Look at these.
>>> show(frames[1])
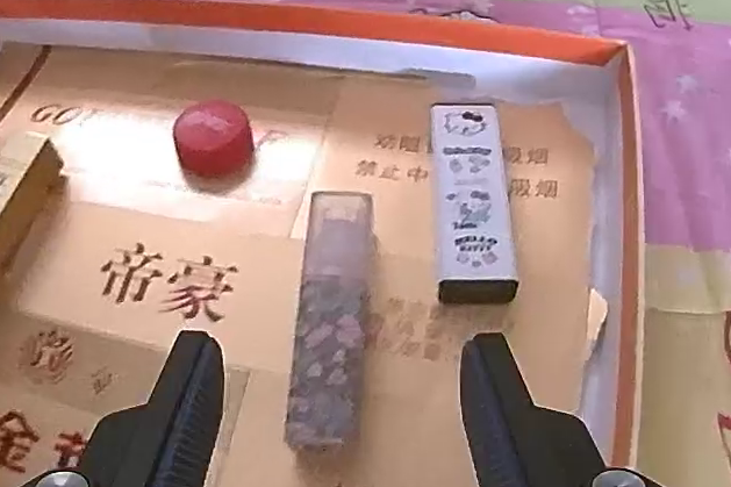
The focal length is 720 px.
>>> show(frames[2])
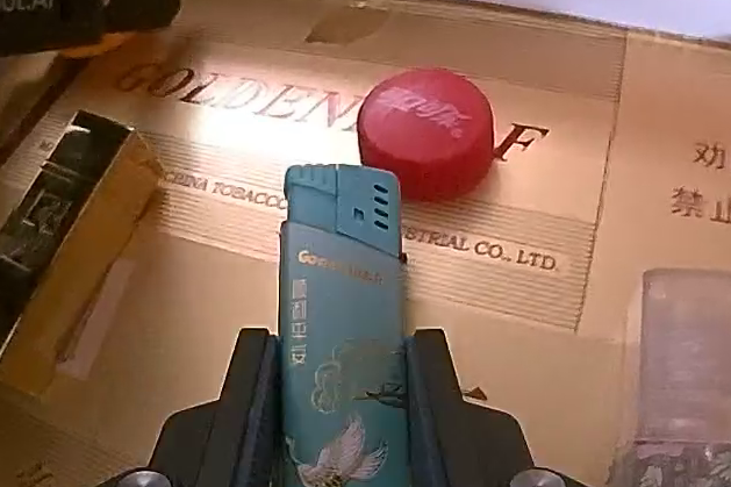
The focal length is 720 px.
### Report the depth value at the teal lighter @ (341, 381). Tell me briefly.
Estimated at 11.7 cm.

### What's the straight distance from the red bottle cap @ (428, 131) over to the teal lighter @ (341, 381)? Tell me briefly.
About 5.7 cm, straight-line.

